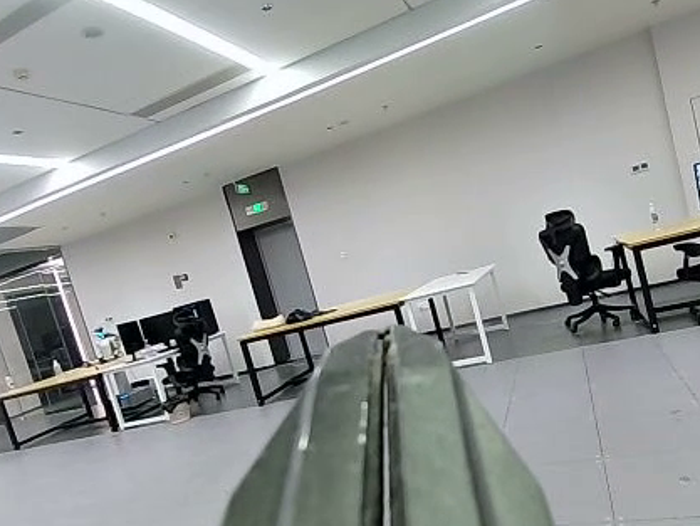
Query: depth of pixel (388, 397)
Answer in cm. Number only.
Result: 7.4
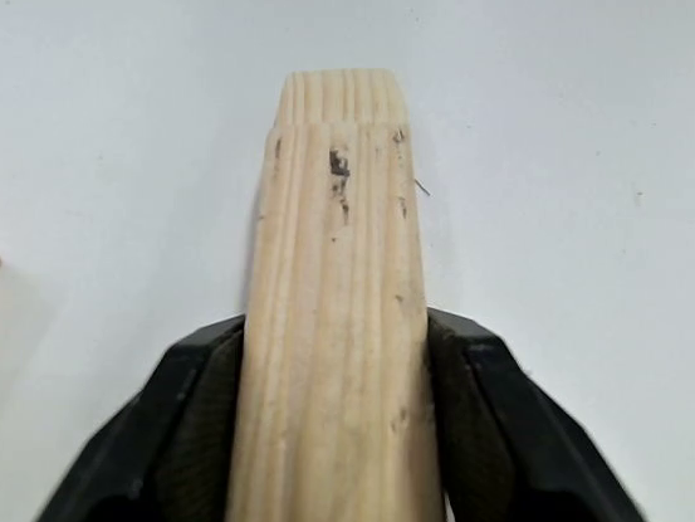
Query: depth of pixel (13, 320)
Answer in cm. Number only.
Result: 10.0
